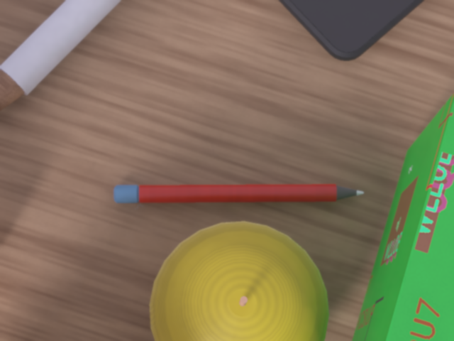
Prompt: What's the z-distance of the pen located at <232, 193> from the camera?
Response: Roughly 0.465 m.

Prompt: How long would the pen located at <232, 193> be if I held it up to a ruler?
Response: It comes to about 0.107 m.

